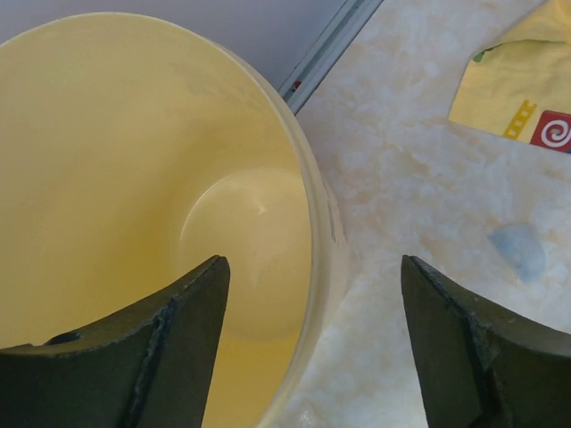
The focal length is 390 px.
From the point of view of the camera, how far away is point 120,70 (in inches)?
9.17

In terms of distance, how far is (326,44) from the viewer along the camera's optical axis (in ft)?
1.399

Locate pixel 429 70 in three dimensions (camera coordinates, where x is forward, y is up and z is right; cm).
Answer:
(38.6, 14.8, 14.9)

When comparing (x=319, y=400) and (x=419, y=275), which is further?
(x=319, y=400)

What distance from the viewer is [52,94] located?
23.3cm

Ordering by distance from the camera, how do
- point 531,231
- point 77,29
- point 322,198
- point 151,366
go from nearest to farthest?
1. point 151,366
2. point 322,198
3. point 77,29
4. point 531,231

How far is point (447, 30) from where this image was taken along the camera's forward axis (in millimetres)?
385

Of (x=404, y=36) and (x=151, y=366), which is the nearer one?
(x=151, y=366)

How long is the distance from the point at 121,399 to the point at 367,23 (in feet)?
1.424

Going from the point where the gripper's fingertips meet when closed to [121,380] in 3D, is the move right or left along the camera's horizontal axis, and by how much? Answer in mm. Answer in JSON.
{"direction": "left", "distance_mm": 39}

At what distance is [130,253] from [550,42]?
44.2cm

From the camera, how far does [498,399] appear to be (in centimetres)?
6.4

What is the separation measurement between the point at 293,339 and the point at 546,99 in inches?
13.36

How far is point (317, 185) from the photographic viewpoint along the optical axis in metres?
0.167

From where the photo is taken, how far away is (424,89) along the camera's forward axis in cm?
38.5

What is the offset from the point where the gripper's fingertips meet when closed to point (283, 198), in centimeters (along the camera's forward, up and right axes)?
(26.8, 3.6, -1.3)

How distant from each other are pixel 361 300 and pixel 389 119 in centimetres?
18.9

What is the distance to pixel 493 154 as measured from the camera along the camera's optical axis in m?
0.360

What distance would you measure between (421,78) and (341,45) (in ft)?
0.314

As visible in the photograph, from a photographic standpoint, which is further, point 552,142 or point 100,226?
point 552,142

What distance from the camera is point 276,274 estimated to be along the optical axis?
0.411m

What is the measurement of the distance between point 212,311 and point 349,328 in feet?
0.940

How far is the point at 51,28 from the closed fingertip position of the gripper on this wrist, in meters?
0.174

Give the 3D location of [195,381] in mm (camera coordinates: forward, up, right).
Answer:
(109, -46, -25)

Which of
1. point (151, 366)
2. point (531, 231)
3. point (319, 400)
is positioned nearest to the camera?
point (151, 366)

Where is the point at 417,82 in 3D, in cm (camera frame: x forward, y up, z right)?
(38.8, 13.6, 13.6)

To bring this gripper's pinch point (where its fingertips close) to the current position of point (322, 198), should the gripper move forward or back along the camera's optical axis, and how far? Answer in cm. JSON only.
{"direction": "forward", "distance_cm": 1.9}
